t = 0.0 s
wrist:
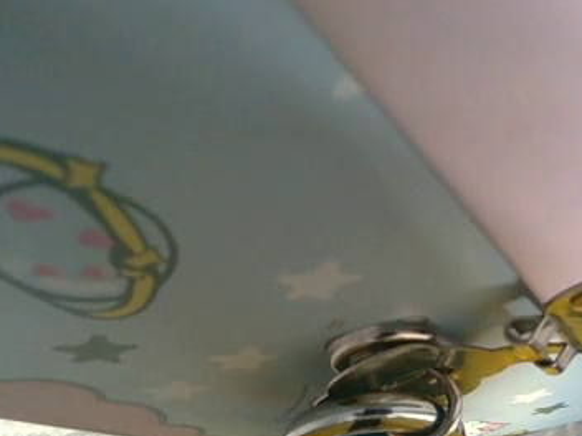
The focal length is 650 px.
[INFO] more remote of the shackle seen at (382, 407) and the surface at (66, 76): the shackle seen at (382, 407)
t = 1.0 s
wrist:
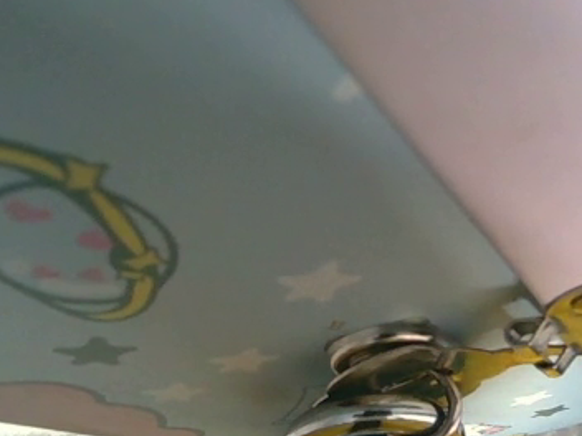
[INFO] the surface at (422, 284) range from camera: 5.9 centimetres
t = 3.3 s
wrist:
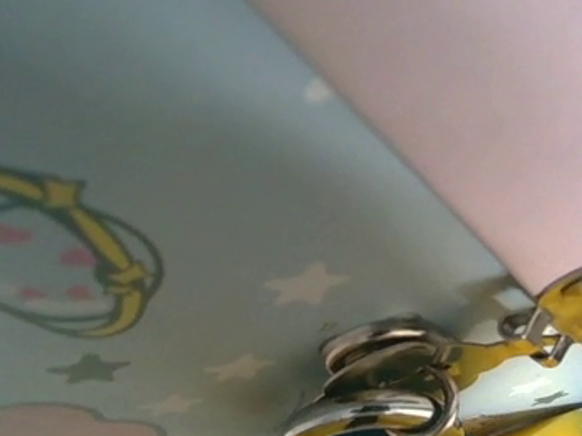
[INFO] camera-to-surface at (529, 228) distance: 5.3 centimetres
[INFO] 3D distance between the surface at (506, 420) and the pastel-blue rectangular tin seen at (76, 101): 9.7 centimetres
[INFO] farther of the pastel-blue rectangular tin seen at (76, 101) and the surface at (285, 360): the surface at (285, 360)
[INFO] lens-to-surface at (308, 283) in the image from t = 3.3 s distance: 5.6 centimetres
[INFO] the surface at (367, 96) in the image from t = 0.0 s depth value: 4.1 centimetres
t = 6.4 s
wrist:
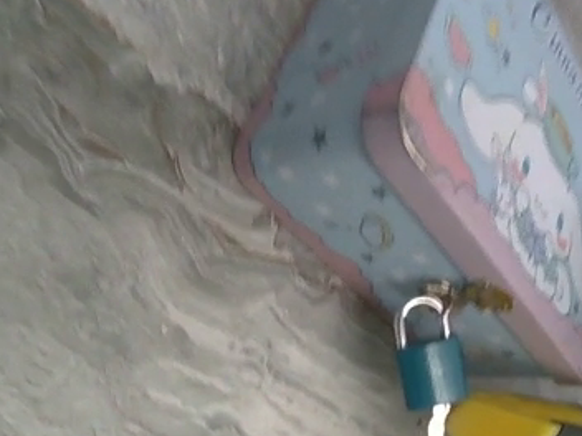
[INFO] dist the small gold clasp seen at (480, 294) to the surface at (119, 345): 12.0 centimetres
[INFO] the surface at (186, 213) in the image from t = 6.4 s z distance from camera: 21.7 centimetres
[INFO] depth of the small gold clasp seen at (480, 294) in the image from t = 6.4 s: 22.2 centimetres
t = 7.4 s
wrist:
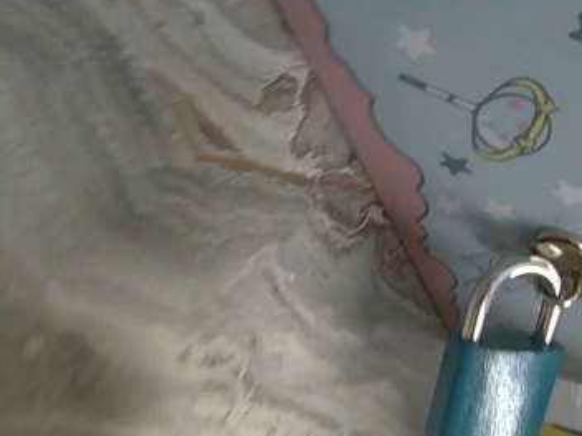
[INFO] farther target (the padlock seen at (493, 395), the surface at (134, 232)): the padlock seen at (493, 395)
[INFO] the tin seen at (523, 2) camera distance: 8.1 centimetres
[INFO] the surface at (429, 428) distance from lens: 13.1 centimetres
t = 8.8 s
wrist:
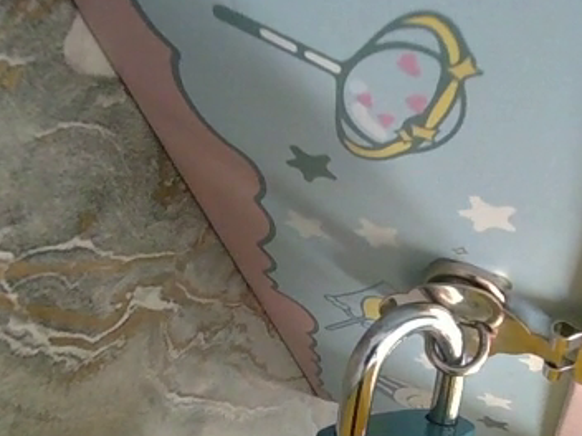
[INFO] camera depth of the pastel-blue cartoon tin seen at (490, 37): 5.3 centimetres
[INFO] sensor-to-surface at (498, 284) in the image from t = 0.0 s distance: 6.0 centimetres
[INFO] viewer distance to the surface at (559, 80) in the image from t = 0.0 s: 4.0 centimetres
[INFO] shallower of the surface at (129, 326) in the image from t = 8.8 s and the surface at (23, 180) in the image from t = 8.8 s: the surface at (23, 180) in the image from t = 8.8 s
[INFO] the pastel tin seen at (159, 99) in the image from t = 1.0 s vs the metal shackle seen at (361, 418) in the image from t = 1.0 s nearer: the pastel tin
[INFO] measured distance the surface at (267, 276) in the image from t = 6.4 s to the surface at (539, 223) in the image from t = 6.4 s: 10.5 centimetres
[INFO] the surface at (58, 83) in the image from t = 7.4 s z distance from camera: 8.2 centimetres
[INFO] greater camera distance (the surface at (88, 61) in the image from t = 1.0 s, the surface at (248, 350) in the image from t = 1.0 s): the surface at (248, 350) in the image from t = 1.0 s
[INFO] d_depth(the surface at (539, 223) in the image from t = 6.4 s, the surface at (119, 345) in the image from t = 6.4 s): 4.4 centimetres
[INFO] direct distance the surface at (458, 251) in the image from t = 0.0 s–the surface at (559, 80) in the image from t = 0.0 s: 1.9 centimetres
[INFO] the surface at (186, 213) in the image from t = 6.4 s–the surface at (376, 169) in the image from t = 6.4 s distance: 6.5 centimetres
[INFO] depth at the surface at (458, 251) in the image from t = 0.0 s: 5.5 centimetres
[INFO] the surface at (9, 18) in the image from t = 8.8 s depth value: 6.9 centimetres
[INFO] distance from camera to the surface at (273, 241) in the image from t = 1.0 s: 5.2 centimetres
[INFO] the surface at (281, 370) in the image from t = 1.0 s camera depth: 7.5 centimetres
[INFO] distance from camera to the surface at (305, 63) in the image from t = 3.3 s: 3.9 centimetres
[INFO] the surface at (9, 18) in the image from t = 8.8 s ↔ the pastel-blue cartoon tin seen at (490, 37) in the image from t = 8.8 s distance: 4.7 centimetres
